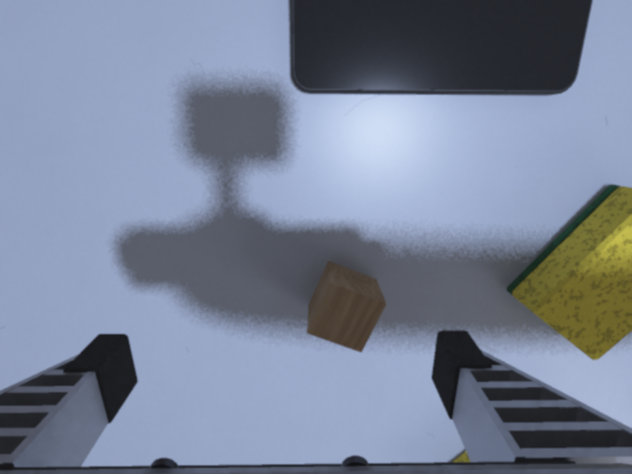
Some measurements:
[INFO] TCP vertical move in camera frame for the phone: Up.
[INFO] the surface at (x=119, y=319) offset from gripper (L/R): Left 0.128 metres.
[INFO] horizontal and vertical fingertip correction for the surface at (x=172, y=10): Left 0.068 metres, up 0.128 metres.
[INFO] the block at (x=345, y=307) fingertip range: 0.096 metres.
